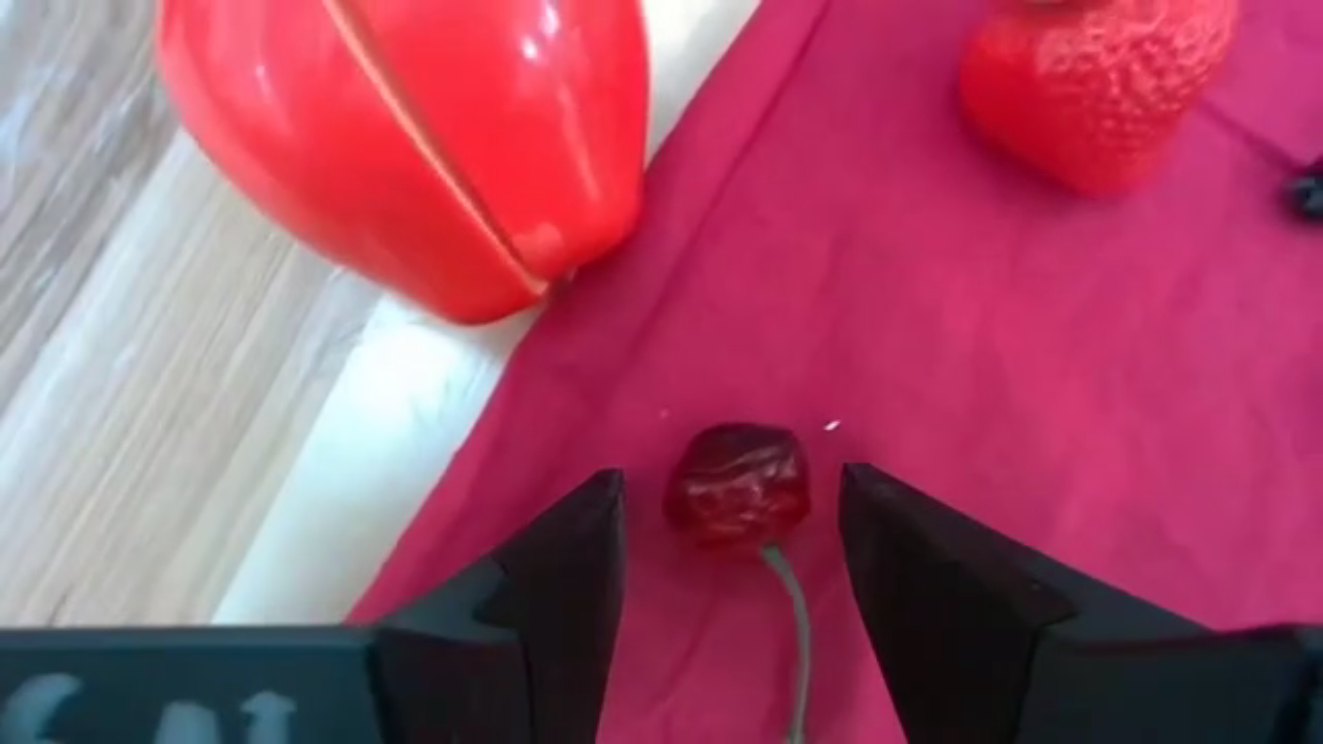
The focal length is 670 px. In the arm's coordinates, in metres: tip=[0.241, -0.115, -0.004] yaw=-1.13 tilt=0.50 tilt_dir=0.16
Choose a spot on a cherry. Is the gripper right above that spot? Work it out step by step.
Cherry: at (736, 482)
Going straight down, the gripper lands at: (730, 495)
Offset right in the image ≈ 0.000 m
Offset up in the image ≈ 0.003 m
Image right, in the arm's axes = (cos(yaw), sin(yaw)) = (cos(-1.13), sin(-1.13)) = (0.427, -0.904)
Image up, in the arm's axes = (-sin(yaw), cos(yaw)) = (0.904, 0.427)
Move = offset right * image right + offset up * image up = 0.000 * (0.427, -0.904) + 0.003 * (0.904, 0.427) = (0.003, 0.001) m
Target = tip + move = (0.241, -0.115) + (0.003, 0.001) = (0.244, -0.114) m
Length of the move = sqrt(0.003^2 + 0.001^2) = 0.003 m
Lined up (within 0.02 m)? 0.003 < 0.02, so yes
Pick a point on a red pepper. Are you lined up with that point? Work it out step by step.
Red pepper: at (424, 135)
Going straight down, the gripper lands at: (730, 495)
Offset right in the image ≈ -0.043 m
Offset up in the image ≈ 0.041 m
Image right, in the arm's axes = (cos(yaw), sin(yaw)) = (cos(-1.13), sin(-1.13)) = (0.427, -0.904)
Image up, in the arm's axes = (-sin(yaw), cos(yaw)) = (0.904, 0.427)
Move = offset right * image right + offset up * image up = -0.043 * (0.427, -0.904) + 0.041 * (0.904, 0.427) = (0.019, 0.056) m
Target = tip + move = (0.241, -0.115) + (0.019, 0.056) = (0.260, -0.059) m
Length of the move = sqrt(0.019^2 + 0.056^2) = 0.059 m
Lined up (within 0.02 m)? 0.059 >= 0.02, so no
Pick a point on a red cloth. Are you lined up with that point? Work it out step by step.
Red cloth: at (1075, 354)
Going straight down, the gripper lands at: (730, 495)
Offset right in the image ≈ 0.068 m
Offset up in the image ≈ 0.025 m
Image right, in the arm's axes = (cos(yaw), sin(yaw)) = (cos(-1.13), sin(-1.13)) = (0.427, -0.904)
Image up, in the arm's axes = (-sin(yaw), cos(yaw)) = (0.904, 0.427)
Move = offset right * image right + offset up * image up = 0.068 * (0.427, -0.904) + 0.025 * (0.904, 0.427) = (0.052, -0.051) m
Target = tip + move = (0.241, -0.115) + (0.052, -0.051) = (0.293, -0.166) m
Length of the move = sqrt(0.052^2 + (-0.051)^2) = 0.073 m
Lined up (within 0.02 m)? 0.073 >= 0.02, so no
